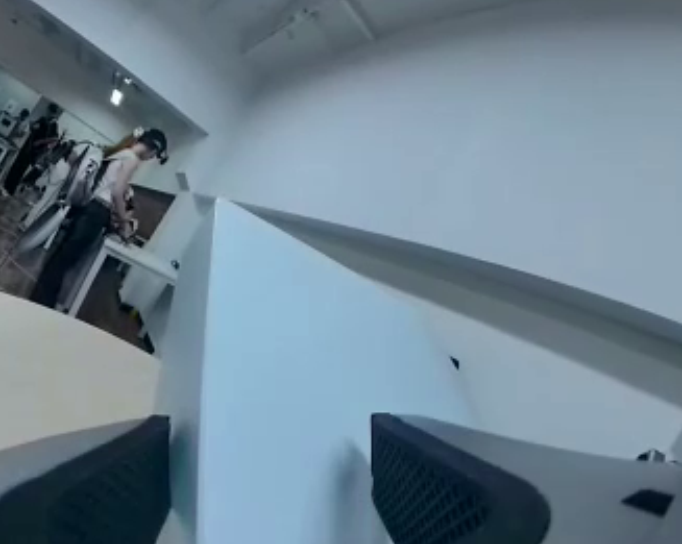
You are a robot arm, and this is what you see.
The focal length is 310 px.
Let me know whether point (163, 263) is farther from the camera than 1 m.
Yes.
In this image, which is closer: point (53, 340) or point (80, 257)?
Point (53, 340).
Tell me the distance from the viewpoint to point (430, 199). Answer in metres.
1.23 m.
is point (505, 63) further away than 3 m from cam
No.
Please report the distance between the lens and point (176, 251). Answer in metres.
2.78 m.
Let me know the depth of point (15, 78). Answer in metres.
2.29 m.
